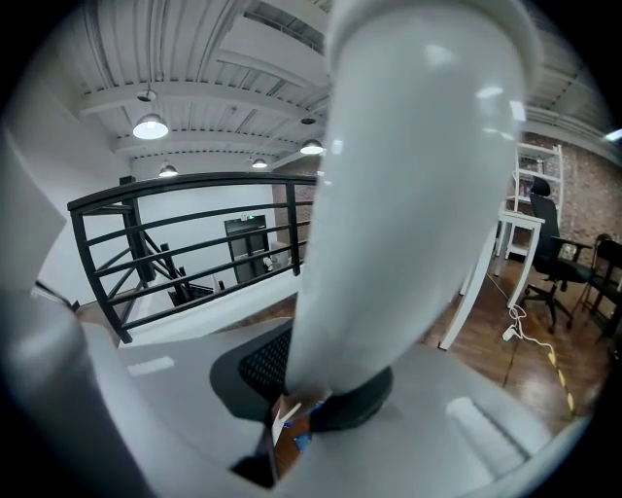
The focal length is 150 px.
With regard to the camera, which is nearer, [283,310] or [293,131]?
[283,310]

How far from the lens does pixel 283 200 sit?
6194 mm

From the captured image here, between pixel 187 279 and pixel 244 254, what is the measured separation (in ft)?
19.536

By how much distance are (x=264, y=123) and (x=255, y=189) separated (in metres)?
3.000

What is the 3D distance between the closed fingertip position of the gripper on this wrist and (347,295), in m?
0.073

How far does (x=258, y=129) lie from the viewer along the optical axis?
3472mm

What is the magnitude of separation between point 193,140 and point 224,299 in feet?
13.886

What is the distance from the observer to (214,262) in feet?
16.717

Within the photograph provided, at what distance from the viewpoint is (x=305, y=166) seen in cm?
483.3

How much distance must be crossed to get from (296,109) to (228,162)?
363.0 centimetres

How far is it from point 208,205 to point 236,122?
305.7 centimetres

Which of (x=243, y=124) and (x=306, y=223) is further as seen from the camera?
(x=243, y=124)

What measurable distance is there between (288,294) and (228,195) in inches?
211.37

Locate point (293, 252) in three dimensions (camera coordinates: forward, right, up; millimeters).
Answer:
(1260, -117, -59)

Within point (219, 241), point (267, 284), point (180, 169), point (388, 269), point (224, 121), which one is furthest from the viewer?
point (180, 169)

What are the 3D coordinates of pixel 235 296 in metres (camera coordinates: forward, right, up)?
(1.041, -0.558, -0.394)

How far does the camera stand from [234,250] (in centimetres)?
597.5

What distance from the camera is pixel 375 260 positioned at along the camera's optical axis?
45mm

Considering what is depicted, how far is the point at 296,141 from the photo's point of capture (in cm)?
461.5

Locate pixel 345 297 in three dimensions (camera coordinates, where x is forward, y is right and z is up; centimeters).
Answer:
(4.7, 1.3, -1.8)

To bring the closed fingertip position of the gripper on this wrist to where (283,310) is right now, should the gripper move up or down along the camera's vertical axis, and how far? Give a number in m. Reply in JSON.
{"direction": "down", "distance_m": 0.436}

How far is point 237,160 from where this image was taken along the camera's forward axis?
502.8 centimetres

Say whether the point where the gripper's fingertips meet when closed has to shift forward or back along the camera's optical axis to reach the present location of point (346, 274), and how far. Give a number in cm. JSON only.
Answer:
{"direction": "back", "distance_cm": 6.0}

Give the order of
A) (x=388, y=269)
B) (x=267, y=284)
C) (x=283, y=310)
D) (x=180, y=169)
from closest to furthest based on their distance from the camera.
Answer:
(x=388, y=269), (x=283, y=310), (x=267, y=284), (x=180, y=169)

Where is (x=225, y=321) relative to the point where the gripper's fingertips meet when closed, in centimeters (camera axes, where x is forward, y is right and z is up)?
(76.0, -55.3, -46.9)

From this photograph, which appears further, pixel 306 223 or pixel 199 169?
pixel 199 169

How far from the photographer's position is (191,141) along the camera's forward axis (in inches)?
106.25
